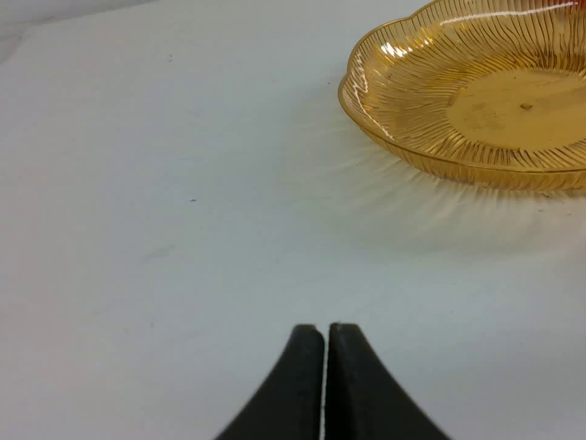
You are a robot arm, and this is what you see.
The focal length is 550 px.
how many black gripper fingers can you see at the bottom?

two

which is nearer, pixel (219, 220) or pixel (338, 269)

pixel (338, 269)

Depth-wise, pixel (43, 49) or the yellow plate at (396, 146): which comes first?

yellow plate at (396, 146)

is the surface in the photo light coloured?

yes, it is

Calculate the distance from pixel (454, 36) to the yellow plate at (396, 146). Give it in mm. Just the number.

168

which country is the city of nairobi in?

kenya

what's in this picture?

a see-through amber dish with a ridged pattern sits on a pale surface, with the dark tips of a gripper at the bottom edge.

